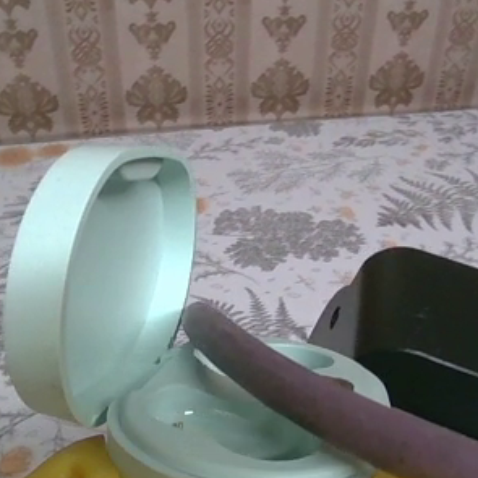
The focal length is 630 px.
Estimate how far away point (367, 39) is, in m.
0.71
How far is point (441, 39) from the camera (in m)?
0.73
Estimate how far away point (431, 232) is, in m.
0.55
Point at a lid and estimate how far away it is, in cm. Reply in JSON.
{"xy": [101, 266], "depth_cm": 9.8}
